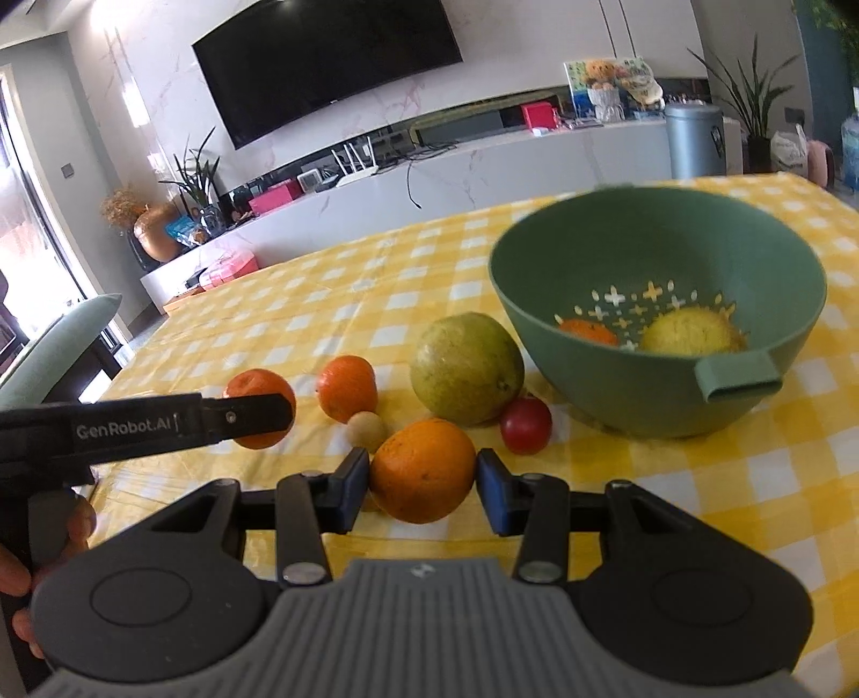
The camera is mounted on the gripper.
<question>A robot computes the horizontal offset from the big green-yellow fruit at (465, 367) to the yellow fruit at (689, 333) in image pixels, with x increasing rightward. Is that offset negative or positive?</question>
<answer>Positive.</answer>
<question>After rotating the image a quarter turn to the left, would the small brown fruit at (366, 429) sit above or below the yellow fruit at (689, 333)?</question>
<answer>Below.</answer>
<question>If an opening were sized for the red round fruit at (525, 424) but the big green-yellow fruit at (465, 367) needed to pass through, would it be too wide or too narrow?</question>
<answer>Too narrow.</answer>
<question>With a depth crop keeping only points farther than some threshold, which of the small brown fruit at (366, 429) or the yellow fruit at (689, 333) could be kept while the other is removed?</question>
<answer>The small brown fruit.</answer>
